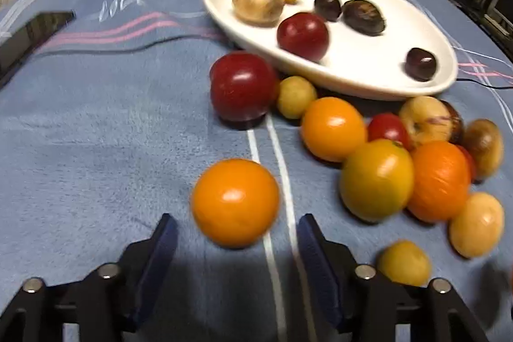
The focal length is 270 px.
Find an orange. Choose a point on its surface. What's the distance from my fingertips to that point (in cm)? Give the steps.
Where the fingertips would meet: at (235, 219), depth ≈ 13.1 cm
Orange: at (235, 196), depth ≈ 10.3 cm
Ahead = object depth - fingertip depth = 10.3 - 13.1 = -2.8 cm
Right of the fingertips ≈ 0.0 cm
Down from the fingertips ≈ -1.7 cm
Distance = √(ahead² + right² + down²) = √((-2.8)² + 0.0² + (-1.7)²) = 3.3 cm
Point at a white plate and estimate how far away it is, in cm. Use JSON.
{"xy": [365, 66], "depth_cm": 20.4}
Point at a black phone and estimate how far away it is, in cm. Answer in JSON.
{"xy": [30, 30], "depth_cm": 22.1}
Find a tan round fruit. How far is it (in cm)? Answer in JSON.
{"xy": [403, 262], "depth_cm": 9.8}
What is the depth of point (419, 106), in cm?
14.3
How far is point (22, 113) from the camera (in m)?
0.16
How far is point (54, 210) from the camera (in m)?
0.12
